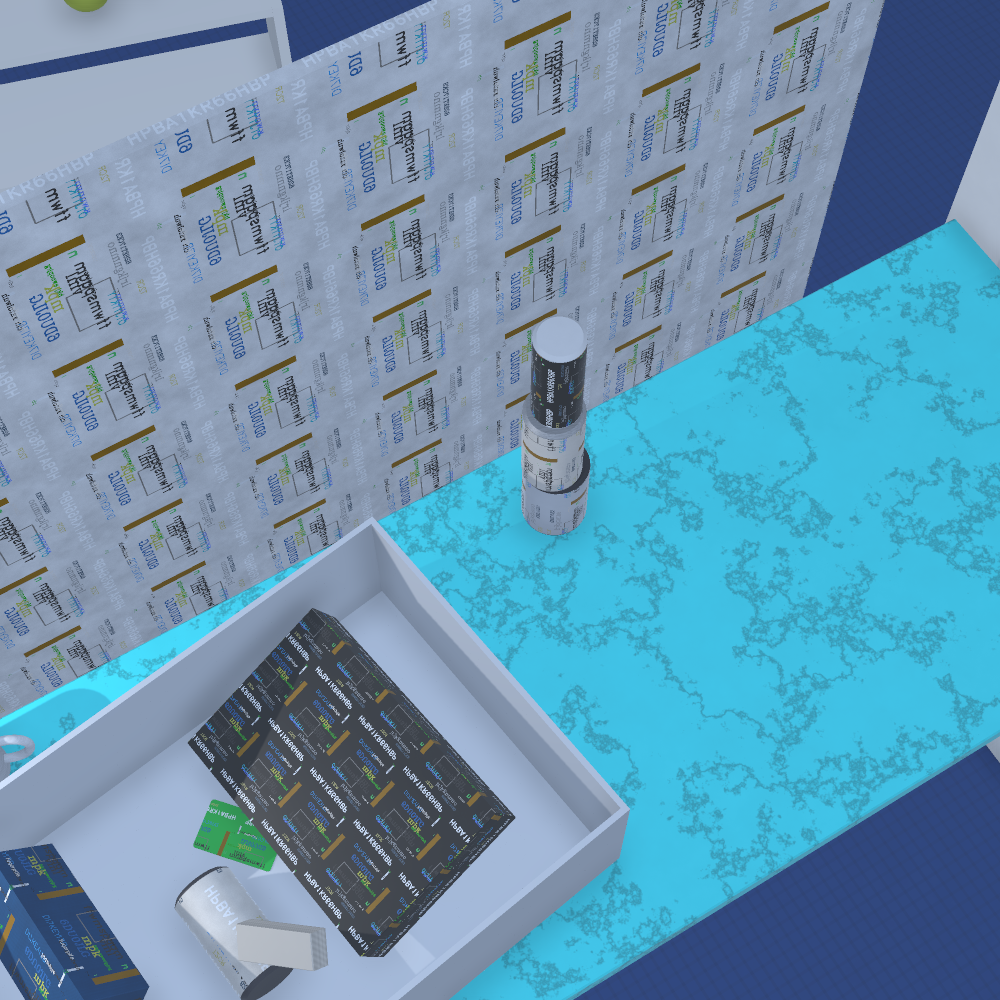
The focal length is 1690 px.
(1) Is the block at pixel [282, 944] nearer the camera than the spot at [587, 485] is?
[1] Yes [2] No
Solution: 1
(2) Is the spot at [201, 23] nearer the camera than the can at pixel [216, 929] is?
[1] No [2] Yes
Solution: 1
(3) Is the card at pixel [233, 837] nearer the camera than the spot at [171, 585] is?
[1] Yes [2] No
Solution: 1
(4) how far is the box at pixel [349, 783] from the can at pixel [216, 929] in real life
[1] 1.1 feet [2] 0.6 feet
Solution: 2
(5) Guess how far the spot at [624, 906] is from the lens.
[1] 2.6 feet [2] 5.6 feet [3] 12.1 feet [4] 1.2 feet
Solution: 2
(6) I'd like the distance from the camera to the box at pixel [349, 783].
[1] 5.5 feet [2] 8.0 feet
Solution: 1
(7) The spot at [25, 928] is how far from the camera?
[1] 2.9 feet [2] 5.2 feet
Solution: 2
